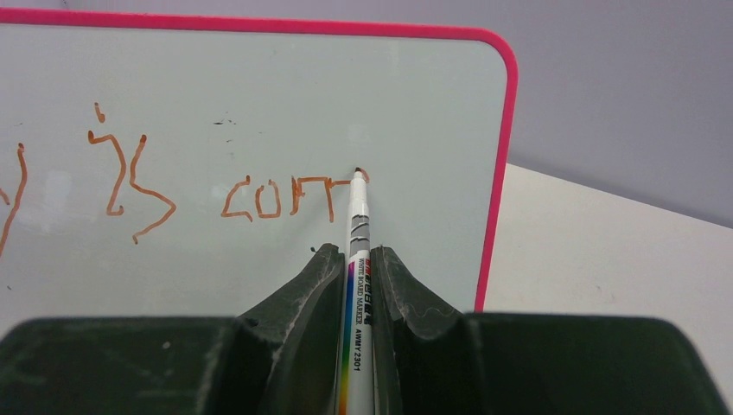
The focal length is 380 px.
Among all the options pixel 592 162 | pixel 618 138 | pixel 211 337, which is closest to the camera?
pixel 211 337

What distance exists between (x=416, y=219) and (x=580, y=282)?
0.30 metres

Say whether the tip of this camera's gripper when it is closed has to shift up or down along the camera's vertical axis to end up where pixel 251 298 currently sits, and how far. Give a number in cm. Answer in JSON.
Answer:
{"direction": "down", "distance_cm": 3.6}

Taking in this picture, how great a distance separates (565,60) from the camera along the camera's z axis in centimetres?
42.3

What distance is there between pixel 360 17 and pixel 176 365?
50.1 cm

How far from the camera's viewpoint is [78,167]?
0.599ft

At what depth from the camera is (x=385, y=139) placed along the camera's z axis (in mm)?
200

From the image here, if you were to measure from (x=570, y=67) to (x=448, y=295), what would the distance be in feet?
1.12

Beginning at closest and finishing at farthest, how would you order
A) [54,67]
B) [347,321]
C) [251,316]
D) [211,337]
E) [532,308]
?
[211,337] → [251,316] → [347,321] → [54,67] → [532,308]

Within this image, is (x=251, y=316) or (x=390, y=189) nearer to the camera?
(x=251, y=316)

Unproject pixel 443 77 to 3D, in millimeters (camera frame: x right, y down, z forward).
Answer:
(41, -66, 192)

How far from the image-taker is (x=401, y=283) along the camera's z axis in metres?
0.10

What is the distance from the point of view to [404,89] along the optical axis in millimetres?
192

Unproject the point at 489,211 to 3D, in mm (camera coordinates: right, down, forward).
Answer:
(74, 3, 220)

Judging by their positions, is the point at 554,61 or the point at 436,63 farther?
the point at 554,61

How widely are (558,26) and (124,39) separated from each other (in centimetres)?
41.0

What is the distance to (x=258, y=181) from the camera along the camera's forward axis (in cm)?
19.9

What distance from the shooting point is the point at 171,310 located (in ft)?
0.71

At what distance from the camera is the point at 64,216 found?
0.622ft

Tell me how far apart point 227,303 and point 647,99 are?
1.608 ft

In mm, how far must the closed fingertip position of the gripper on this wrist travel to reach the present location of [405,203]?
72

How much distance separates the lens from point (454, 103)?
0.647ft

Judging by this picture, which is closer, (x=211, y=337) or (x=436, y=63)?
(x=211, y=337)

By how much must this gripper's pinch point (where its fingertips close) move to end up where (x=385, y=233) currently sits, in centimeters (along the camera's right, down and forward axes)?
(1.5, -0.3, 6.9)

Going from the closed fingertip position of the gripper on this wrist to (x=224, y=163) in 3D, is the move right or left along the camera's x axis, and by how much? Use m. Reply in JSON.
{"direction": "left", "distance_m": 0.069}

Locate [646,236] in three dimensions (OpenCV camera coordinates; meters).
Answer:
(0.363, 0.038, 0.475)

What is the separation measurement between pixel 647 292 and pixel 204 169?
0.48 meters
